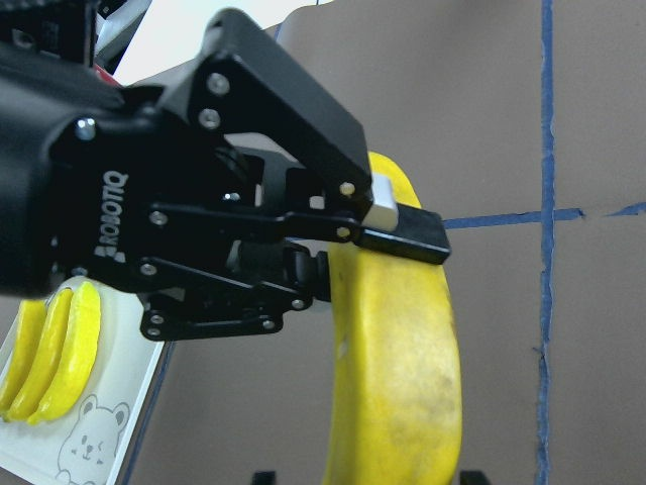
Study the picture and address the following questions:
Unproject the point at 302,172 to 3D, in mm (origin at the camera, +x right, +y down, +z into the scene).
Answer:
(-8, -24, 161)

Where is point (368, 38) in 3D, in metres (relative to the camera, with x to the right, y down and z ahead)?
(0.058, -0.263, 0.609)

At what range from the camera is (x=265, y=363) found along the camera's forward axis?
45.9 cm

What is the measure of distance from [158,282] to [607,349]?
0.292 meters

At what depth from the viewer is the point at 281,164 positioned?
0.164 meters

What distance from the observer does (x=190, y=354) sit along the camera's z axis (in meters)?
0.521

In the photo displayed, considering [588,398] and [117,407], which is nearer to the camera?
[588,398]

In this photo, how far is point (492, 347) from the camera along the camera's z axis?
351mm

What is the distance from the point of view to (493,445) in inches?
12.63

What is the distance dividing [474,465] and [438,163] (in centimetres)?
26.7

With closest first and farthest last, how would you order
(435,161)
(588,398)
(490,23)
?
(588,398) → (435,161) → (490,23)

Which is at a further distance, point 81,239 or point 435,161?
point 435,161

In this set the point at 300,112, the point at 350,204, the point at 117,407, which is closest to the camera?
the point at 300,112

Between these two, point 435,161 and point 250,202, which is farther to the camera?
point 435,161

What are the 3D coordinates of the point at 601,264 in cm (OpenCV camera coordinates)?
(20.0, 1.7, 33.6)

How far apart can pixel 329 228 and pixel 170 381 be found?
1.413 ft

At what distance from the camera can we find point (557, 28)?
45.2 cm

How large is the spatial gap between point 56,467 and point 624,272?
62.5cm

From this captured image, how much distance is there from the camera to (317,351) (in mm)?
433

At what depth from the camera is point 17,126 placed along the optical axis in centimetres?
12.3

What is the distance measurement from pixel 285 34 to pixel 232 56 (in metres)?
0.672

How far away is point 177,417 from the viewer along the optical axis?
1.602 feet

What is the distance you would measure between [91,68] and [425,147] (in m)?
0.364
